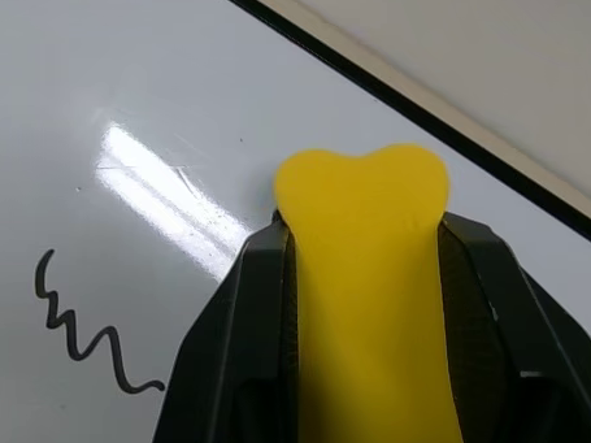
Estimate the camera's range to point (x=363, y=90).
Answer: approximately 12.7 centimeters
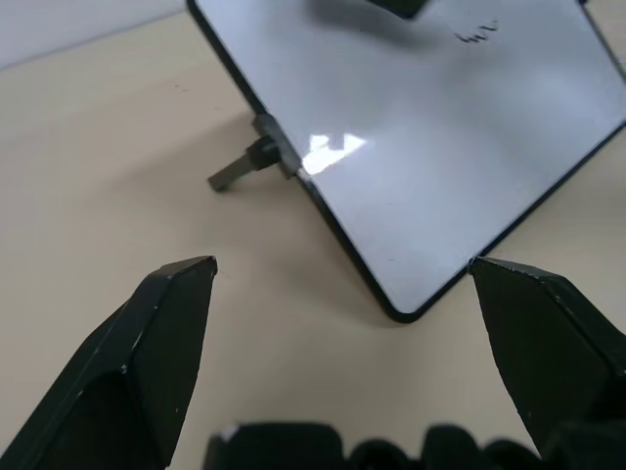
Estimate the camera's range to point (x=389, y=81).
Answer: approximately 22.5 centimeters
